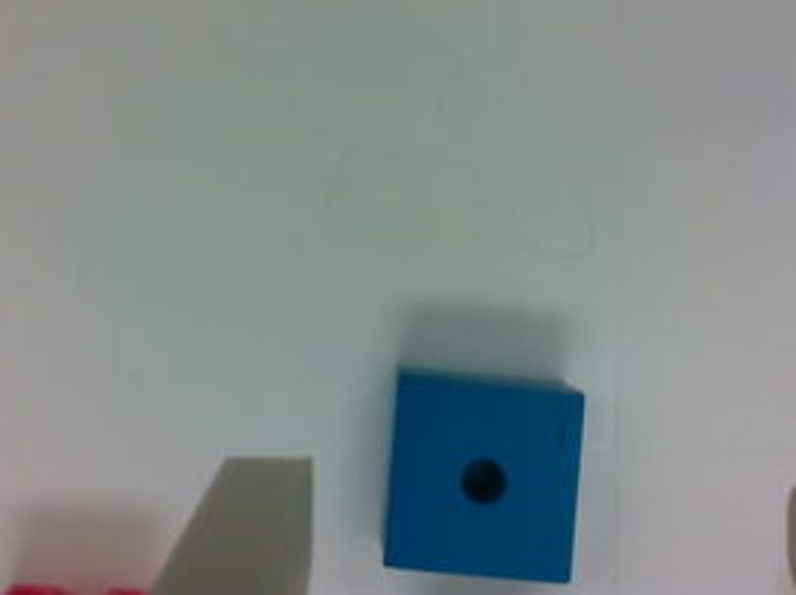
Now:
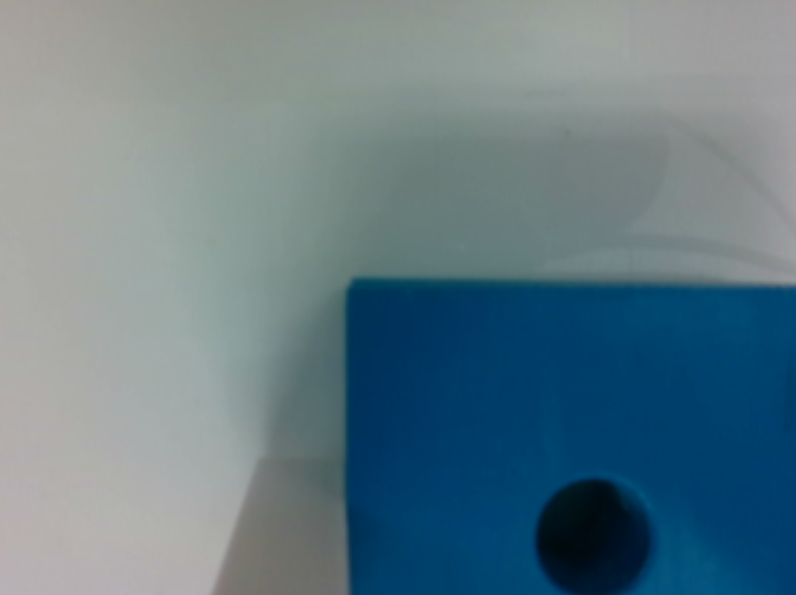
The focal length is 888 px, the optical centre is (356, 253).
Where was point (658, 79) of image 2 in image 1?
[519, 289]
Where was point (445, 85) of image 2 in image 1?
[429, 290]
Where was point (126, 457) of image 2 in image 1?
[291, 448]
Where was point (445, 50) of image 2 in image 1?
[429, 276]
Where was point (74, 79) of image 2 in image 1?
[272, 288]
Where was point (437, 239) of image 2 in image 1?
[425, 356]
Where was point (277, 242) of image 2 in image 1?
[356, 357]
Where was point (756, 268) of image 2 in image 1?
[562, 369]
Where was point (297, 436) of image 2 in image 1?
[364, 440]
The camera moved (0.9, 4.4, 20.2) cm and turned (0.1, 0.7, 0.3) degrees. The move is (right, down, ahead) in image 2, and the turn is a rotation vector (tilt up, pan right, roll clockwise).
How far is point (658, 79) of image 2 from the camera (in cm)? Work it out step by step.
In image 1: (519, 289)
Lens distortion: small
Corrected for the turn = (519, 289) rotated by (-0.1, -0.7, -0.3) degrees = (508, 290)
Shift in y = 290 − 79 = 211 px
Pixels from centre = 290 − 253 = 37 px
Depth = (focal length × move down − pixels from centre × move ahead) / shift = (888 × 4.4 − 37 × 20.2) / 211 = (3907.2 − 747.4) / 211 = 3159.8 / 211 = 15.0 cm
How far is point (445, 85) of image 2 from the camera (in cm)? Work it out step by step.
In image 1: (429, 290)
Lens distortion: small
Corrected for the turn = (429, 290) rotated by (-0.1, -0.7, -0.3) degrees = (418, 291)
Shift in y = 291 − 85 = 206 px
Pixels from centre = 291 − 253 = 38 px
Depth = (focal length × move down − pixels from centre × move ahead) / shift = (888 × 4.4 − 38 × 20.2) / 206 = (3907.2 − 767.6) / 206 = 3139.6 / 206 = 15.2 cm
